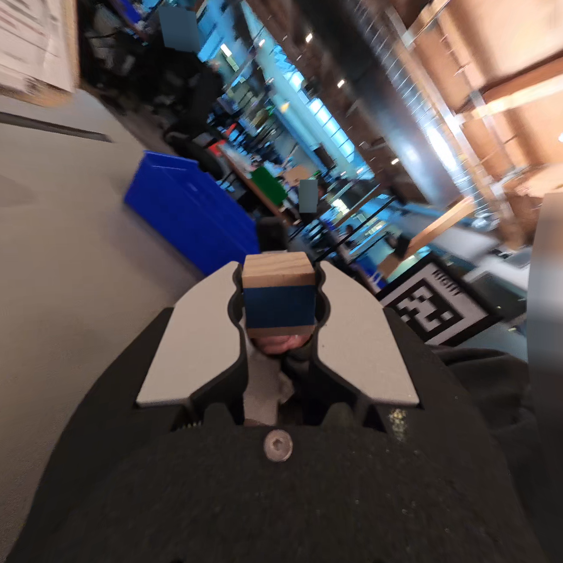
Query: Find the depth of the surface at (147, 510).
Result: Roughly 4 centimetres.
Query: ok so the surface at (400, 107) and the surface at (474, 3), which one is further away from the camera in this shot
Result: I think the surface at (400, 107).
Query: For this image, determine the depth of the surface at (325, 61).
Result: Maybe 465 centimetres.
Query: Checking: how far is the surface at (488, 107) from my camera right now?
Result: It's about 282 centimetres away.
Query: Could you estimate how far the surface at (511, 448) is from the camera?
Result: That's 28 centimetres.
